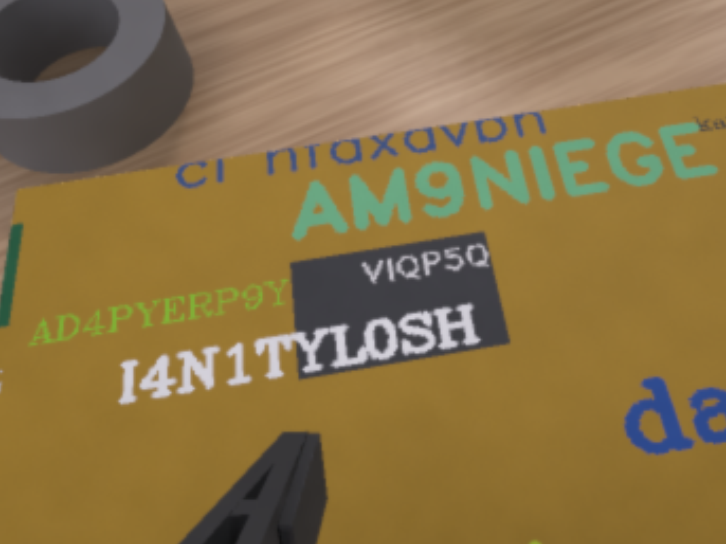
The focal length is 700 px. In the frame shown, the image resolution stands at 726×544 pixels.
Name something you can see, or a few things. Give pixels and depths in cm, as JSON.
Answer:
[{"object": "box", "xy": [468, 449], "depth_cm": 11.1}]

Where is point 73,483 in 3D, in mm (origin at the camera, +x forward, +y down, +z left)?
(118, 34, 46)

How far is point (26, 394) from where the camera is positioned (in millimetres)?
128

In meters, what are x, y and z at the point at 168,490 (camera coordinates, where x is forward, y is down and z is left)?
(0.115, 0.035, 0.030)

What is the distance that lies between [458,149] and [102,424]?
0.271 feet

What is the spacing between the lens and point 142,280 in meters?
0.136

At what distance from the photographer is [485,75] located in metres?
0.178

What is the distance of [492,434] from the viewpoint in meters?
0.111

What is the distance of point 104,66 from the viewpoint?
16.8cm

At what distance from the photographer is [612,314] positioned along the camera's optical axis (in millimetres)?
118

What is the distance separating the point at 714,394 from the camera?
10.8cm

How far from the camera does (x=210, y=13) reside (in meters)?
0.202

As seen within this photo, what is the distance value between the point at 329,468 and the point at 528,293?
0.151 ft
